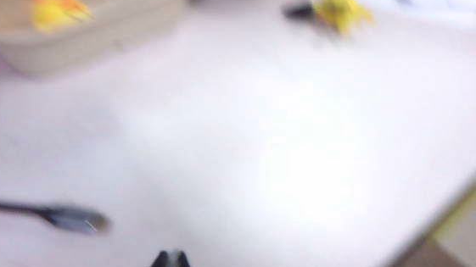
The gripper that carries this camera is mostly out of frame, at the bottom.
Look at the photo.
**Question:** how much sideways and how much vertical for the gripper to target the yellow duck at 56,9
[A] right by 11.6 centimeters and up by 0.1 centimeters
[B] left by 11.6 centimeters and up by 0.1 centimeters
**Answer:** B

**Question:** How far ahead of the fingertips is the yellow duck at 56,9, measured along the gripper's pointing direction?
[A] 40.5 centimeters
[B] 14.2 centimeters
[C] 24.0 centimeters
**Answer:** C

